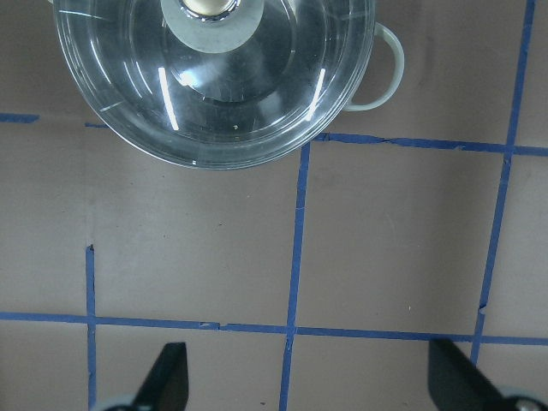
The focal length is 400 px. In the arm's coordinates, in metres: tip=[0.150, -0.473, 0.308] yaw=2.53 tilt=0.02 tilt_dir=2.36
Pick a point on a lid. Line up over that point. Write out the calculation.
Lid: at (208, 83)
Spot straight below the gripper: (281, 224)
Offset right in the picture: about -0.074 m
Offset up in the picture: about 0.157 m
Picture right, in the arm's axes = (cos(yaw), sin(yaw)) = (cos(2.53), sin(2.53)) = (-0.819, 0.574)
Picture up, in the arm's axes = (-sin(yaw), cos(yaw)) = (-0.574, -0.819)
Move = offset right * picture right + offset up * picture up = -0.074 * (-0.819, 0.574) + 0.157 * (-0.574, -0.819) = (-0.030, -0.171) m
Target = tip + move = (0.150, -0.473) + (-0.030, -0.171) = (0.120, -0.644) m
Length of the move = sqrt((-0.030)^2 + (-0.171)^2) = 0.174 m
Lined up already (within 0.02 m)? 0.174 >= 0.02, so no
